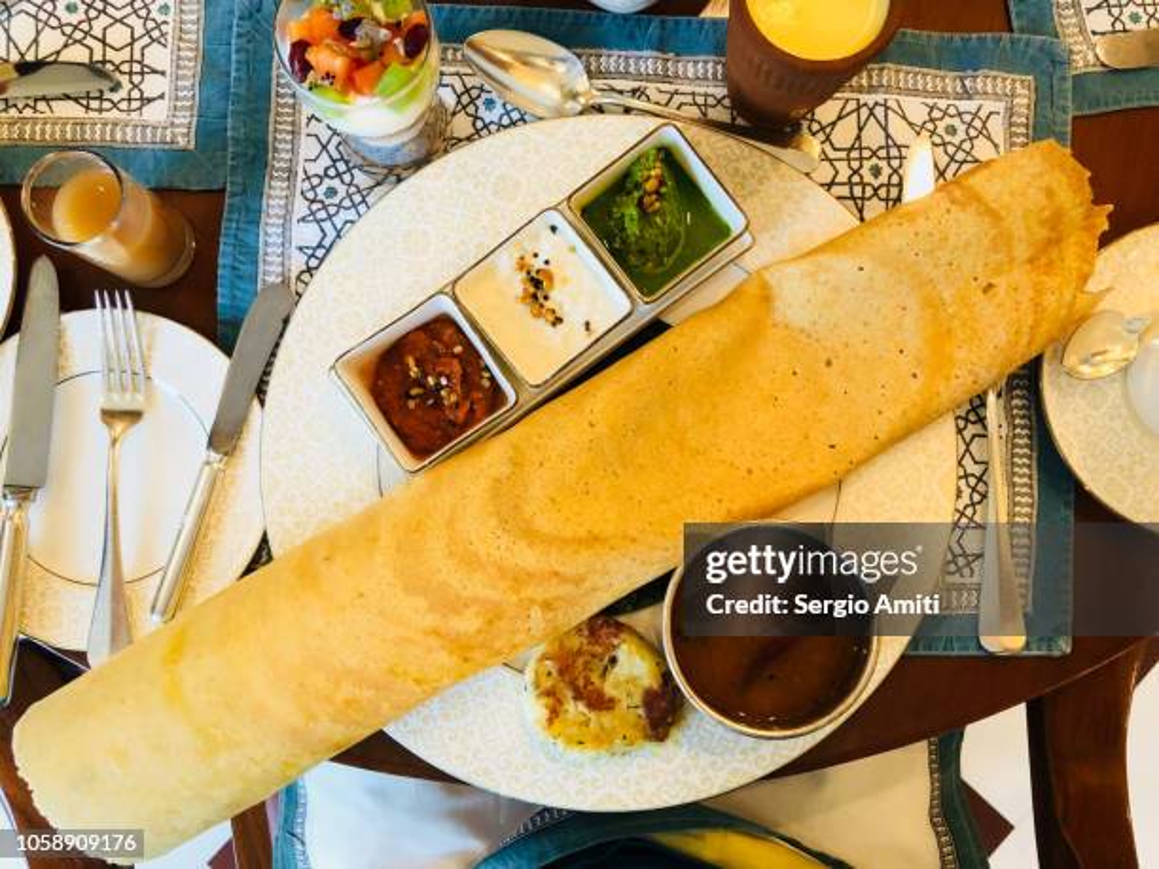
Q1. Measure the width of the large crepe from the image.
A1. 87 millimetres

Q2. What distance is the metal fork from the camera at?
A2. 633 millimetres

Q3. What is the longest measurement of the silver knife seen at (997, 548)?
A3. 240 millimetres

